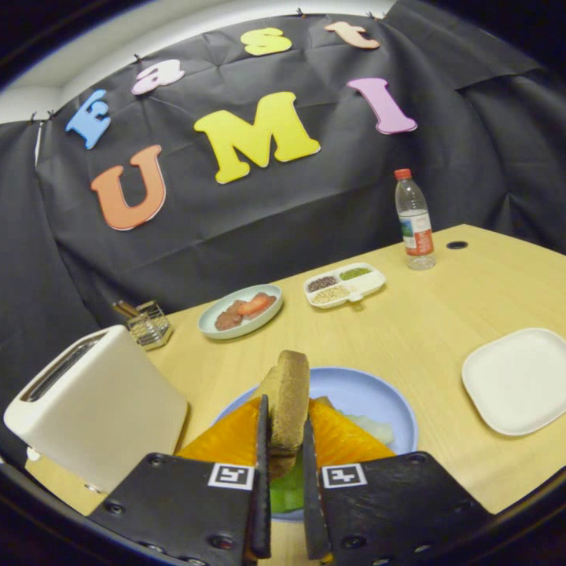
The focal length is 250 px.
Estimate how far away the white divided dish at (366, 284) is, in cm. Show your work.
Real size ≈ 17.4 cm
Opposite edges: (306, 297), (382, 273)
Apparent size = √((382 − 306)² + (297 − 273)²) = 80 px
Depth = focal length × real size / apparent size = 250 × 17.4 / 80 = 54.4 cm
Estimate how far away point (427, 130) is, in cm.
61.8
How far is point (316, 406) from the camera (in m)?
0.125
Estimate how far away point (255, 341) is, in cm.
45.1
